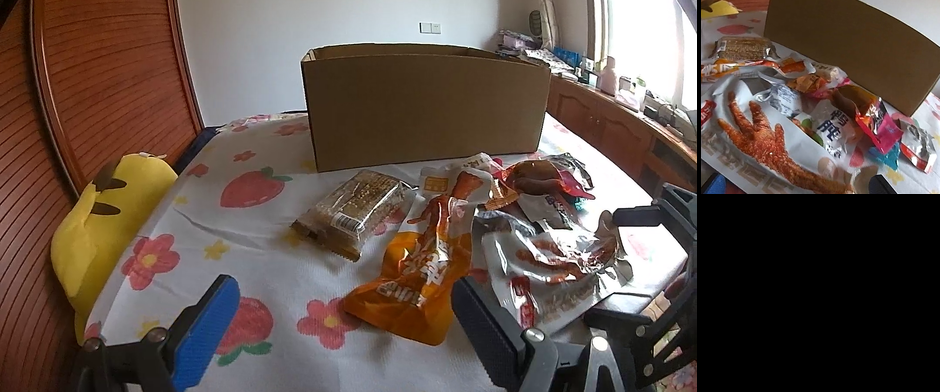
How far is point (x=891, y=140) away from the big chicken-foot pouch located at (x=774, y=152)? Report lengths in metres.
=> 0.108 meters
What's the distance from my viewpoint to the big chicken-foot pouch located at (x=774, y=152)? Report lengths in metres.
=> 0.111 meters
Can you tell how far point (x=907, y=119) is from the camera? Report lengths in metres.
=> 0.246 meters
